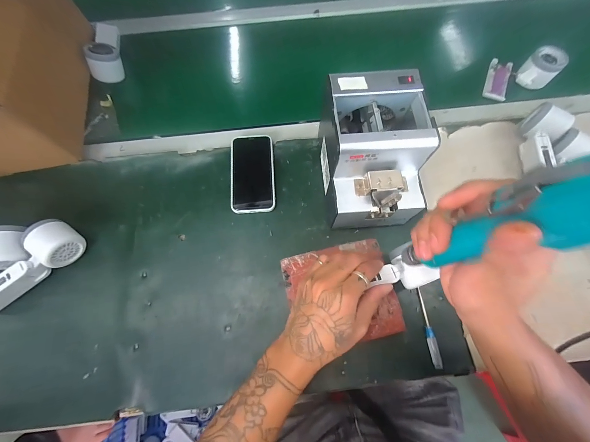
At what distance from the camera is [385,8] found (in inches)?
24.55

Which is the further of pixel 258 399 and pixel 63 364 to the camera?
pixel 63 364

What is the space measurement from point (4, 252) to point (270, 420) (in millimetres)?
441

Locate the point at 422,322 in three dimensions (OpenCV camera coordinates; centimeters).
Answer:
(18.6, 14.9, 38.1)

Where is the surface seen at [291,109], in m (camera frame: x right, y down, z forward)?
(-0.011, -0.319, 0.743)

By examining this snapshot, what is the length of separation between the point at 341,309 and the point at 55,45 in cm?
64.5

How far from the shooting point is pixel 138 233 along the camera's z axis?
0.429 m

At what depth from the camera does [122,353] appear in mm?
375

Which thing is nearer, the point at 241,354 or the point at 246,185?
the point at 241,354

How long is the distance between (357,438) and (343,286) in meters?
0.321

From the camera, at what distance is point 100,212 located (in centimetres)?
43.9

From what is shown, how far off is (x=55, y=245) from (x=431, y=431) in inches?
26.49

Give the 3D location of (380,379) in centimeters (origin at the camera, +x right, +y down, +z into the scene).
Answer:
(11.7, 21.7, 35.7)

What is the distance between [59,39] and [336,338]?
677mm

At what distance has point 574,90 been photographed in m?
1.040

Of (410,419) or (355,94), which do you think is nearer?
(355,94)

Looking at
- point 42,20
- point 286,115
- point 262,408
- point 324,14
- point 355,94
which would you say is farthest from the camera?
point 286,115

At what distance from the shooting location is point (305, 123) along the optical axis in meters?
0.515

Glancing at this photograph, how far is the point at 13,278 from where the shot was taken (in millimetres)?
372

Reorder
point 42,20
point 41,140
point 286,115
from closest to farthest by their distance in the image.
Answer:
point 41,140 → point 42,20 → point 286,115

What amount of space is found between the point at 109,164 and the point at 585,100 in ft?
2.974

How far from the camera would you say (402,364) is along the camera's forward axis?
1.197 ft

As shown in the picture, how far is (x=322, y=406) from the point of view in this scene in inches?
18.94
